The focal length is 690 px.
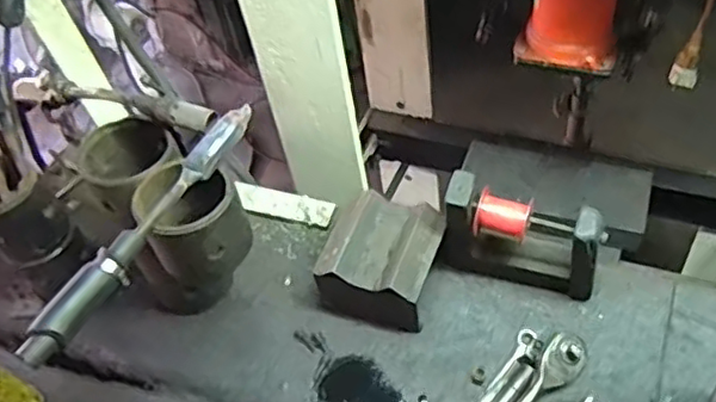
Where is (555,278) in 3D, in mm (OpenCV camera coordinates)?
(224, 88, 764)

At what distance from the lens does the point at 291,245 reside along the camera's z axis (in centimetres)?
89.1

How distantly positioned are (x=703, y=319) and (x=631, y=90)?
1607 mm

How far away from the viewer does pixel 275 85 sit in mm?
978

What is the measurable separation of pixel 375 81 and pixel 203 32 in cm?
142.1

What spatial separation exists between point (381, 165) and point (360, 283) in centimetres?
82.7

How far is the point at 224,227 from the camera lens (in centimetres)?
63.9

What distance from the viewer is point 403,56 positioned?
4.235 feet

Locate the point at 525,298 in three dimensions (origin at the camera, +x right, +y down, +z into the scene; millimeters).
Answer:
(197, 115, 793)

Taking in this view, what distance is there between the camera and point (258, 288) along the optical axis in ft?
2.798

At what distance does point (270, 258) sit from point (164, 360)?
0.171 metres

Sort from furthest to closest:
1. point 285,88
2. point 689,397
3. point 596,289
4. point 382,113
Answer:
point 382,113
point 285,88
point 596,289
point 689,397

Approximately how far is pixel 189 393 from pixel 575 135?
43.62 inches

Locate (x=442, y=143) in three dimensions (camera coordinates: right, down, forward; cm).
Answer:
(17.1, -11.6, 139.2)

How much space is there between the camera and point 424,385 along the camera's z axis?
74.0 cm

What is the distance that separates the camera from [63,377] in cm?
82.9

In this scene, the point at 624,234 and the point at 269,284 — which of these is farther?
the point at 624,234

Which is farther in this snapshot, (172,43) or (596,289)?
(172,43)

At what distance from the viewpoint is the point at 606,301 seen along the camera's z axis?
76.8 centimetres

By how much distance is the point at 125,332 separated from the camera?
848 millimetres

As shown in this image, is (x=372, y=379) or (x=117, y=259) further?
(x=372, y=379)

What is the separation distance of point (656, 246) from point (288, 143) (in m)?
1.000

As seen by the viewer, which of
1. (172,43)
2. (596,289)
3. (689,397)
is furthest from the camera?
(172,43)
